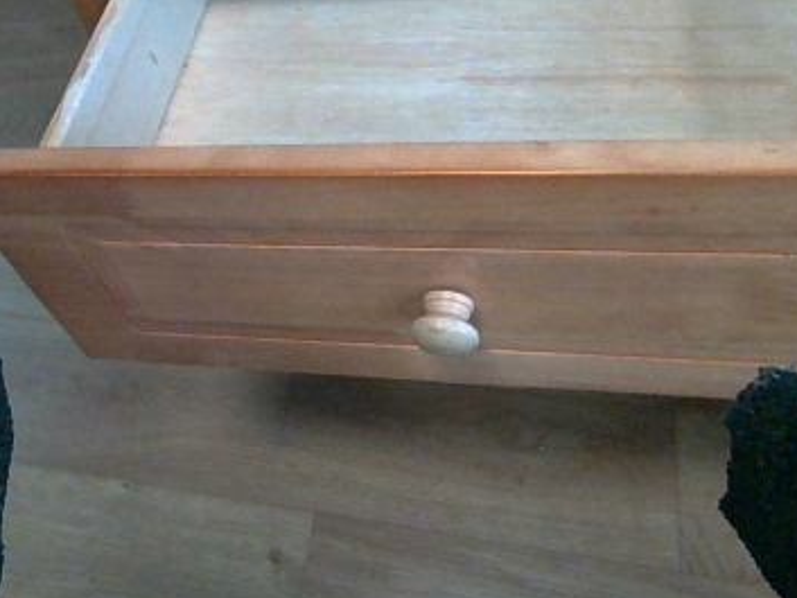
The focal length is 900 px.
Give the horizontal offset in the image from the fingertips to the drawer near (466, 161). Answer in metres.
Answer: Right: 0.046 m
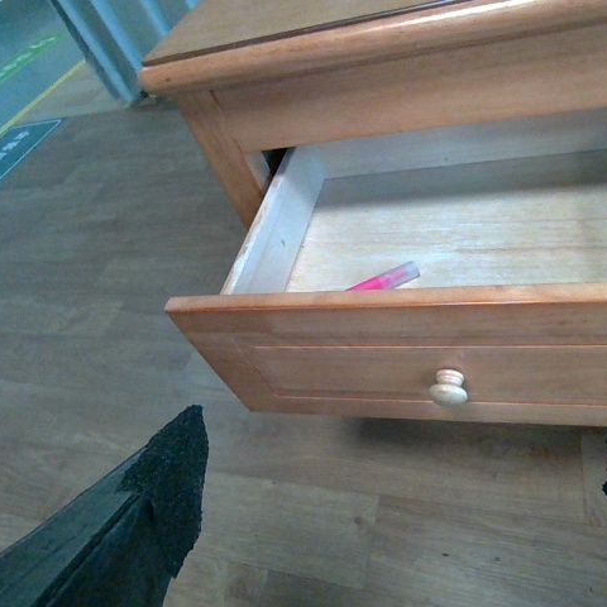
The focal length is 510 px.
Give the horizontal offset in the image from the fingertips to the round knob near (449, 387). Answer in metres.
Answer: Right: 0.046 m
